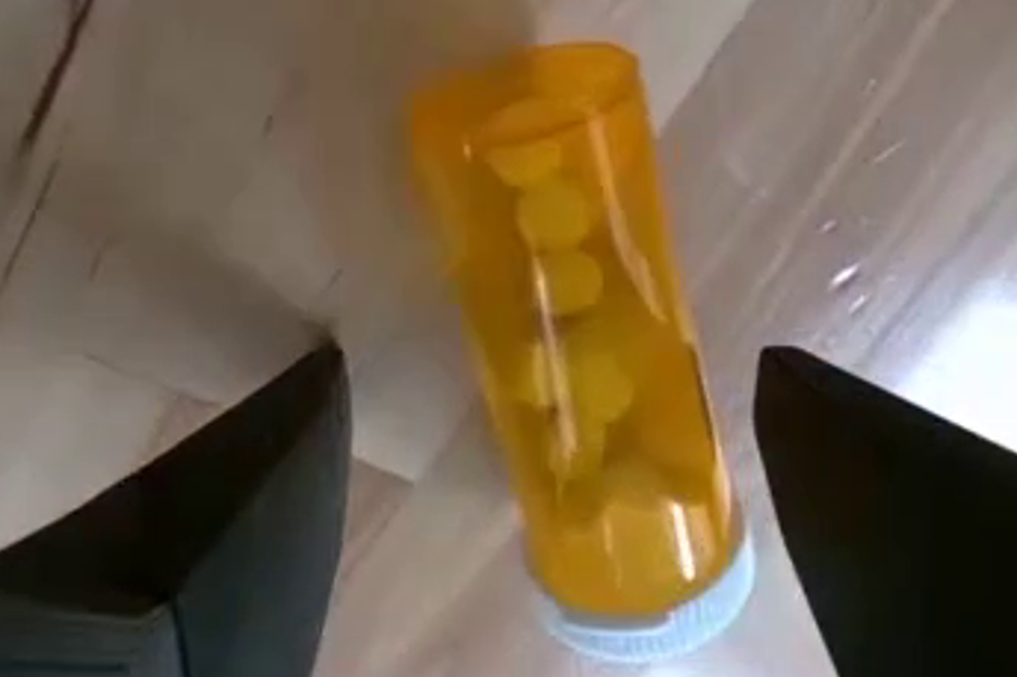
the translucent orange vial at [530, 128] how wide
Use millimeters. Tell me briefly.
It measures about 21 mm.
Quick question, how long is the translucent orange vial at [530, 128]? Use millimeters. Tell me briefly.
Roughly 65 mm at its longest.
distance from camera to the translucent orange vial at [530, 128]? Use millimeters. Tell me briefly.
The depth is 86 mm.
